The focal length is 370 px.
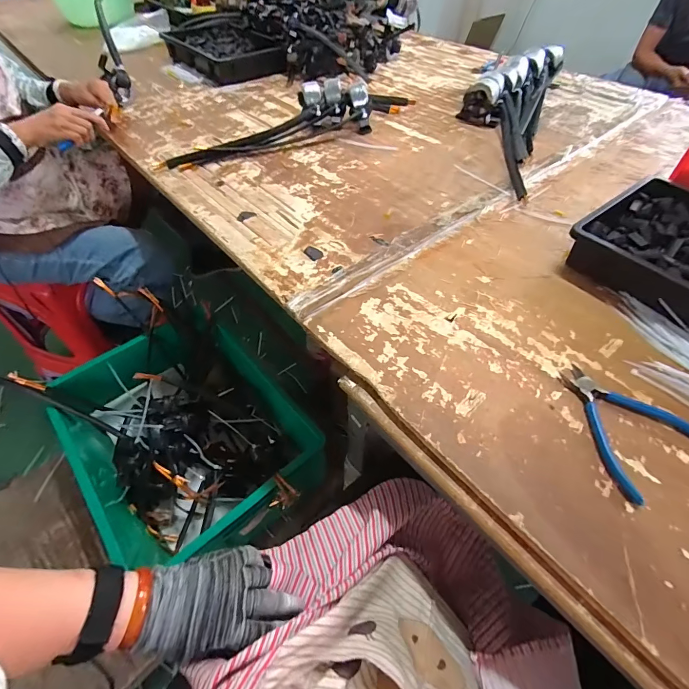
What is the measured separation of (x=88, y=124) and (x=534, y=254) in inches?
35.41

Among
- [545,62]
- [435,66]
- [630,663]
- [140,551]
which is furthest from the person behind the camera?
[435,66]

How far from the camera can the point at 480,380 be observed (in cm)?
43.9

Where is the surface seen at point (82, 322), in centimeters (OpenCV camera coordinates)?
(-72.0, -6.1, 102.5)

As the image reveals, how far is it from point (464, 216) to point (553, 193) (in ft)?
0.631

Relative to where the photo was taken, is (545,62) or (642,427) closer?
(642,427)

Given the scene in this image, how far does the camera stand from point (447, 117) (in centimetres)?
89.3

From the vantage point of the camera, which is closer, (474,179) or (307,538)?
(307,538)

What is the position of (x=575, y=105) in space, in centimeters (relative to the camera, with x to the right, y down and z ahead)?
(57.1, -59.1, 92.1)

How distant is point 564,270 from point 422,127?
0.518m

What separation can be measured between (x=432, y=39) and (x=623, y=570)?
5.214ft

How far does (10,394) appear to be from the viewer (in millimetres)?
1186

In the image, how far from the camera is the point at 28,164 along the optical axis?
0.829 metres

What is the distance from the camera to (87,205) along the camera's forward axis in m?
0.974

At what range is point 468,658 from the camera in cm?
40.7

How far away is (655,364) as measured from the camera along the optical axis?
0.448 meters

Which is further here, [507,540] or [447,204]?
[447,204]

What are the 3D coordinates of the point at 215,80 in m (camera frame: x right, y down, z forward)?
(-0.358, -0.734, 1.037)

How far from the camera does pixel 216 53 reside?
1129 mm

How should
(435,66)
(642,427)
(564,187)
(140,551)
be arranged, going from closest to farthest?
1. (642,427)
2. (564,187)
3. (140,551)
4. (435,66)

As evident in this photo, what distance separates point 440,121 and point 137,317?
0.895 m

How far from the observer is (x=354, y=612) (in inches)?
15.15

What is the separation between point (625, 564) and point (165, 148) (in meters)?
0.981
